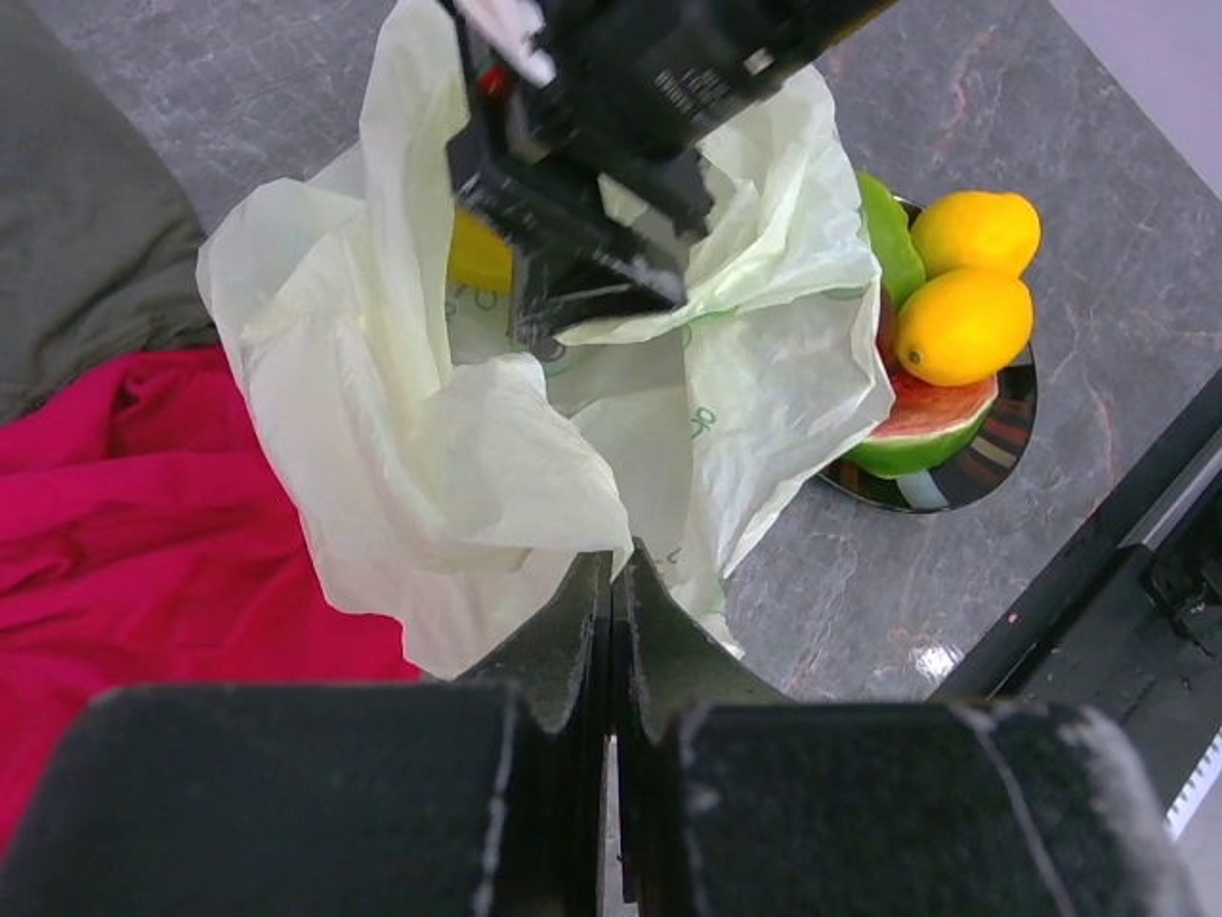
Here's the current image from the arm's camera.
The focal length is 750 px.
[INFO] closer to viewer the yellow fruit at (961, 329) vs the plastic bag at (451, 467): the plastic bag
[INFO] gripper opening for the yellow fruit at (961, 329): 3 inches
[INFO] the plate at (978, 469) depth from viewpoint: 18 inches
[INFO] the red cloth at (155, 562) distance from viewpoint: 12 inches
